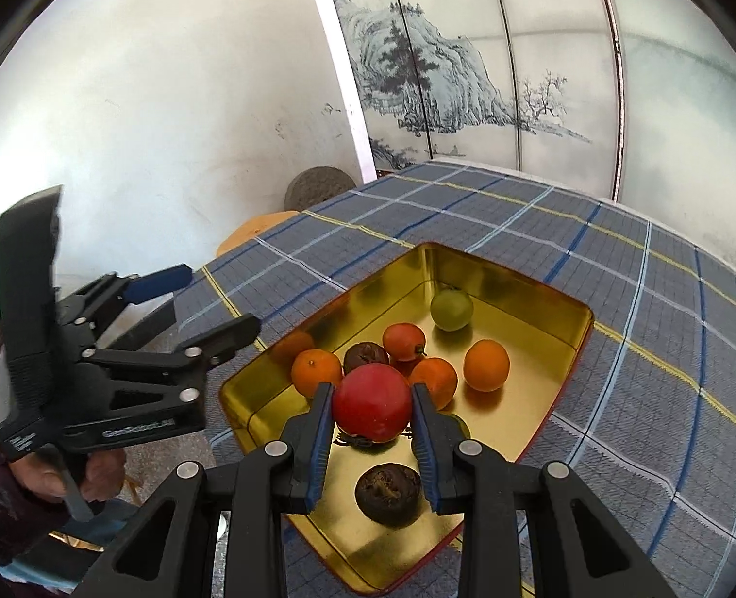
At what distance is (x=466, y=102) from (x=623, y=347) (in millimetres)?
1226

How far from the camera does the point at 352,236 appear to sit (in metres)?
0.428

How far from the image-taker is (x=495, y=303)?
0.844 ft

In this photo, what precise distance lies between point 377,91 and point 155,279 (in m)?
1.627

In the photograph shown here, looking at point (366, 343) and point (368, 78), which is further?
point (368, 78)

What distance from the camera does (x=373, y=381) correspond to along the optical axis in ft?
0.352

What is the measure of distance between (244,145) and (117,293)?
1555 mm

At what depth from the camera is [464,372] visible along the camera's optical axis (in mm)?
201

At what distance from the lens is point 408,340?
224 millimetres

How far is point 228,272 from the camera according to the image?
0.437m

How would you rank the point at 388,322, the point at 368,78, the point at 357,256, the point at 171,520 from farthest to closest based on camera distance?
the point at 368,78, the point at 357,256, the point at 388,322, the point at 171,520

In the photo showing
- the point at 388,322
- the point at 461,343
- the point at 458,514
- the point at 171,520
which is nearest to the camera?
the point at 171,520

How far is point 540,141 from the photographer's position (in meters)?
0.832

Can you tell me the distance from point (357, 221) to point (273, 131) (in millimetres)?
1336

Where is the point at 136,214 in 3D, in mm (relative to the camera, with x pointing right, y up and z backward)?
(-1201, 460, -1165)

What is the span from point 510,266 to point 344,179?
5.141 ft

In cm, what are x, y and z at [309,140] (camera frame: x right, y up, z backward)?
(-34.5, 93.2, -155.4)

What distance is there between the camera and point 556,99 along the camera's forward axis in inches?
25.89

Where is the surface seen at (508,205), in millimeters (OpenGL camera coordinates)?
(224, 153, -427)

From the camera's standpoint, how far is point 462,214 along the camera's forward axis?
0.423 metres

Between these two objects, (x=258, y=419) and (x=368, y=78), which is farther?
(x=368, y=78)

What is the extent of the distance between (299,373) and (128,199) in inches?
62.36

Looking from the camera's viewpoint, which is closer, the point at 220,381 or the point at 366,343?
the point at 366,343
